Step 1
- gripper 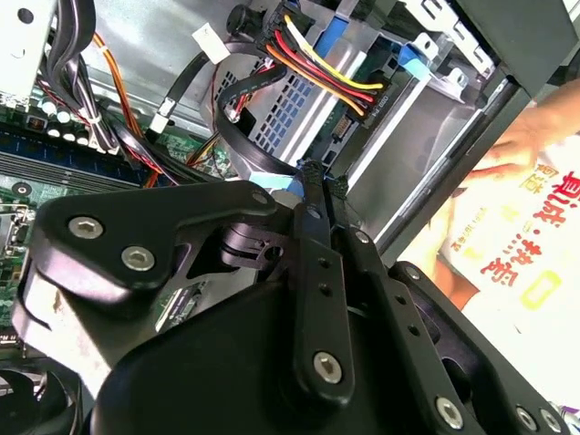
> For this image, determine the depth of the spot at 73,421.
roughly 28.8 cm
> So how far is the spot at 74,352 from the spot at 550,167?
roughly 76.1 cm
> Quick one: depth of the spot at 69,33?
roughly 13.6 cm
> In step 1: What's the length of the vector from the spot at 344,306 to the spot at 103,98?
roughly 25.6 cm
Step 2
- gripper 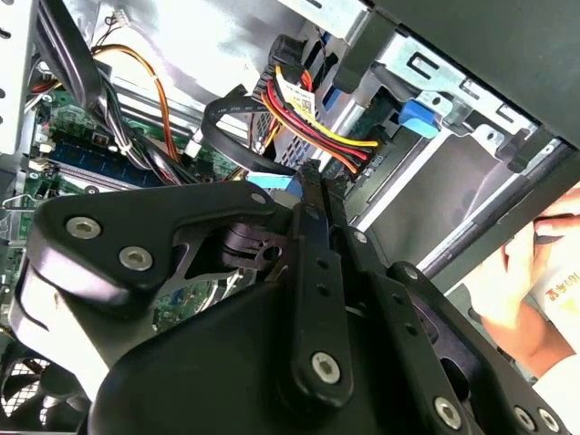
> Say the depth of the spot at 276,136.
roughly 23.6 cm
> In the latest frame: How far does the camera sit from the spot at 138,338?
roughly 6.8 cm
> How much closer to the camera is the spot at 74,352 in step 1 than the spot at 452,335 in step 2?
3.1 cm
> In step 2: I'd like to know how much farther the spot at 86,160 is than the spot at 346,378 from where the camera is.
roughly 20.4 cm
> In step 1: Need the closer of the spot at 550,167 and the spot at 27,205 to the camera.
the spot at 27,205
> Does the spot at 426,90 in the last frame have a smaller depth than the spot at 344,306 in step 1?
no
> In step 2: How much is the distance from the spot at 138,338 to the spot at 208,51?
roughly 24.7 cm
